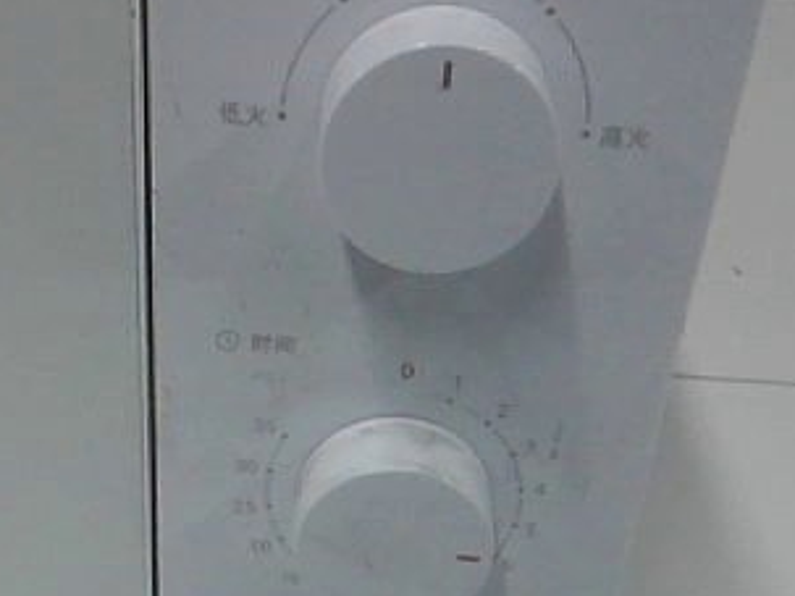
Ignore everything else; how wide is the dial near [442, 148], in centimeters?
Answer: 3.5 cm
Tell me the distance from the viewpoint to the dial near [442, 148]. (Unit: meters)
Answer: 0.196 m
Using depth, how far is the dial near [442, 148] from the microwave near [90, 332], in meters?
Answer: 0.076 m
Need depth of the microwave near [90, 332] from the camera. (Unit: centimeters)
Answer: 23.7 cm
